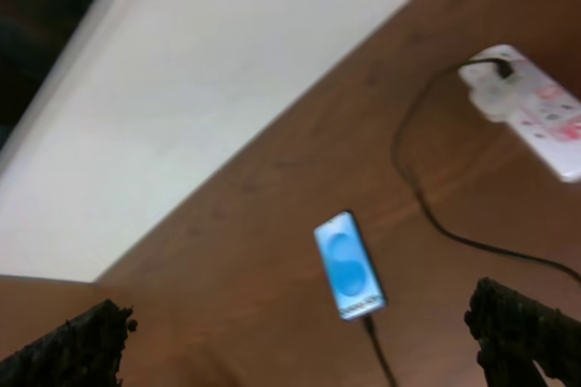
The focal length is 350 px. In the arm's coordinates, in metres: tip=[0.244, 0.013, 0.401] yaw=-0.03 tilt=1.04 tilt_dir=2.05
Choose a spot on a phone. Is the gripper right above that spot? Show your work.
Phone: pixel (356, 289)
Going straight down, the gripper lands at: (518, 341)
Offset right in the picture ≈ -0.188 m
Offset up in the picture ≈ 0.071 m
Picture right, in the arm's axes = (cos(yaw), sin(yaw)) = (cos(-0.03), sin(-0.03)) = (1.000, -0.030)
Picture up, in the arm's axes = (-sin(yaw), cos(yaw)) = (0.030, 1.000)
Move = offset right × picture right + offset up × picture up = -0.188 × (1.000, -0.030) + 0.071 × (0.030, 1.000) = (-0.186, 0.077) m
Goal = tip + move = (0.244, 0.013) + (-0.186, 0.077) = (0.058, 0.090) m
Distance to move = √((-0.186)² + 0.077²) = 0.201 m
Lined up (within 0.02 m)? 0.201 ≥ 0.02, so no
